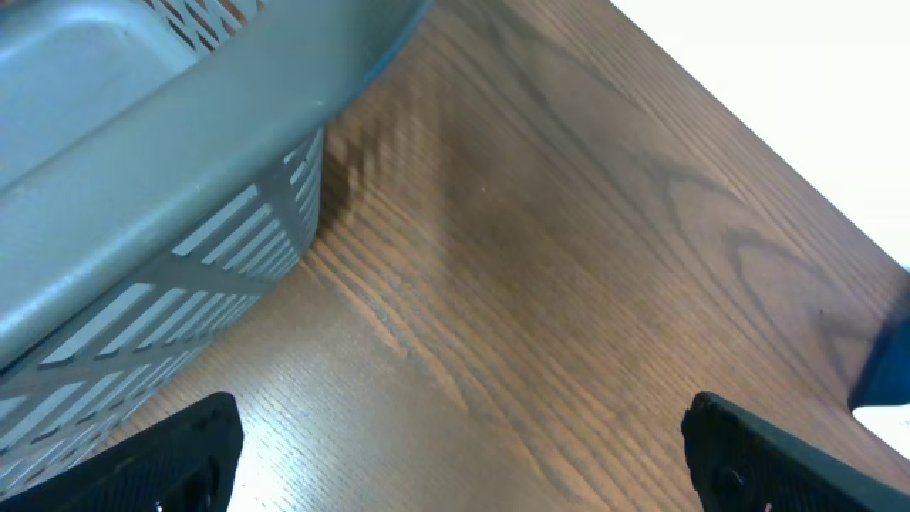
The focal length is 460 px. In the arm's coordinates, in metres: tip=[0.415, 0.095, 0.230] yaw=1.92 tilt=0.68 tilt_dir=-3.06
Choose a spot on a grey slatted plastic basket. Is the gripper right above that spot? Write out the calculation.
Grey slatted plastic basket: pixel (159, 182)
Where the gripper would land: (385, 369)
Offset right in the image ≈ -0.056 m
Offset up in the image ≈ 0.042 m
Image right, in the arm's axes = (cos(yaw), sin(yaw)) = (cos(1.92), sin(1.92)) = (-0.342, 0.940)
Image up, in the arm's axes = (-sin(yaw), cos(yaw)) = (-0.940, -0.342)
Move = offset right * image right + offset up * image up = -0.056 * (-0.342, 0.940) + 0.042 * (-0.940, -0.342) = (-0.020, -0.067) m
Goal = tip + move = (0.415, 0.095) + (-0.020, -0.067) = (0.395, 0.028) m
Length of the move = sqrt((-0.020)^2 + (-0.067)^2) = 0.070 m
Lined up (within 0.02 m)? 0.070 >= 0.02, so no
